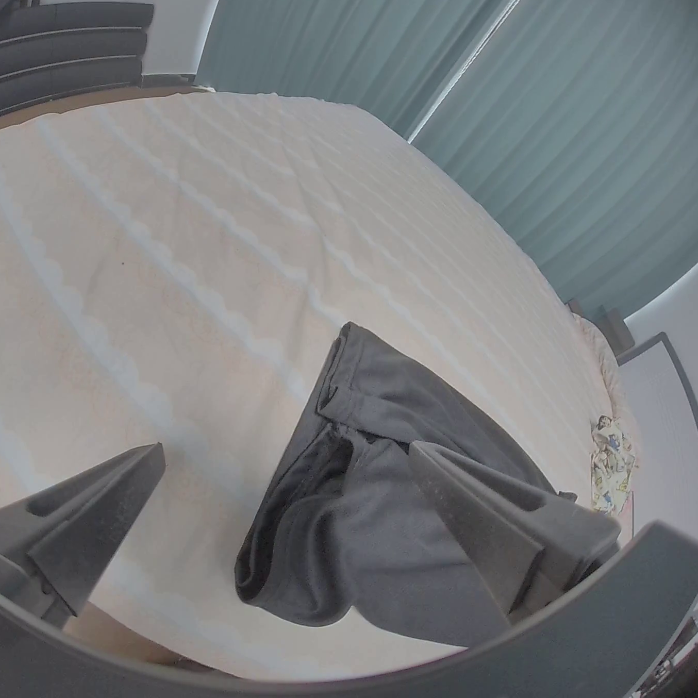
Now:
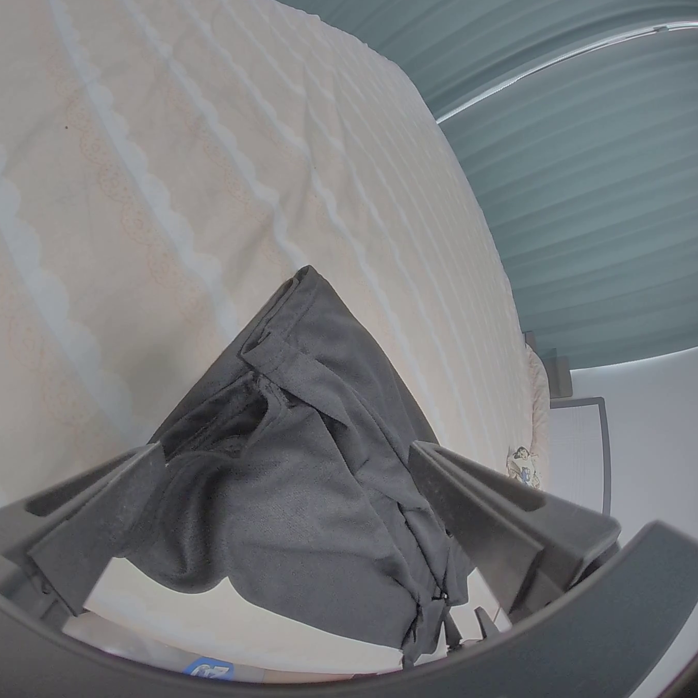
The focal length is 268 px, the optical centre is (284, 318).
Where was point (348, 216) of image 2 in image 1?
[366, 266]
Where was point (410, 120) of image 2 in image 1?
[385, 153]
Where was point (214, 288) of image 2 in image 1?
[280, 363]
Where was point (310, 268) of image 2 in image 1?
[351, 323]
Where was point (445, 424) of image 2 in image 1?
[515, 420]
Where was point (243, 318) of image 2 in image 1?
[310, 381]
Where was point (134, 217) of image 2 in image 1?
[202, 324]
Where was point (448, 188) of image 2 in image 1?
[442, 200]
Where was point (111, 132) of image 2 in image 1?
[160, 259]
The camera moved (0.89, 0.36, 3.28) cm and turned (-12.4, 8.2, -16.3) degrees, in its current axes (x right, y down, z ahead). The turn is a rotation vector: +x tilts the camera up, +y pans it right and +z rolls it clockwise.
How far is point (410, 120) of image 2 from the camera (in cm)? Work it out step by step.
In image 1: (385, 153)
Lens distortion: too large to triangulate
Depth: about 55.9 cm
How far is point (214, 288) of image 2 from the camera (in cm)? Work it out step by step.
In image 1: (280, 363)
Lens distortion: small
With the camera's turn undone = (280, 363) rotated by (12.4, -8.2, 16.3) degrees = (238, 297)
Shift in x = 238 - 214 = 24 px
Pixels from centre = 238 - 284 = -46 px
Depth = (focal length * move right - pixels from centre * move ahead) / shift = (268 * 0.89 - (-46) * 3.28) / 24 = (238.52 - (-150.88)) / 24 = 389.4 / 24 = 16.2 cm
